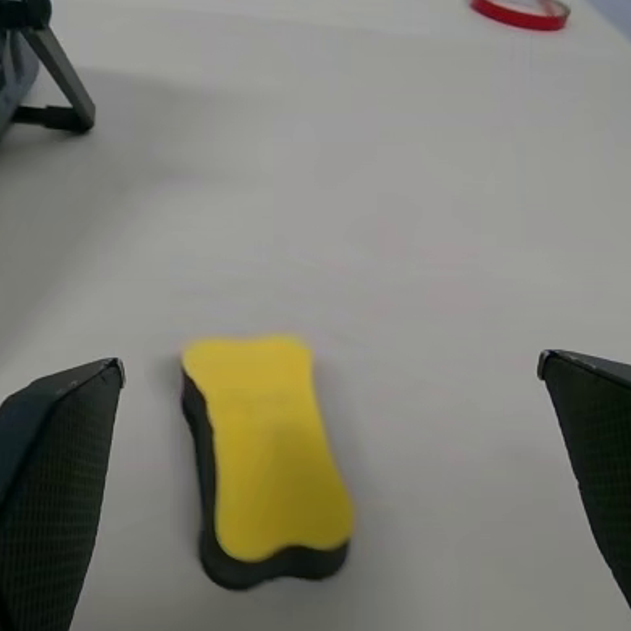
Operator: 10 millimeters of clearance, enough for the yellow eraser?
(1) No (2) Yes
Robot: (1) No
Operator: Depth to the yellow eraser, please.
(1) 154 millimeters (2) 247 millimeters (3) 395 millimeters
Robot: (1) 154 millimeters
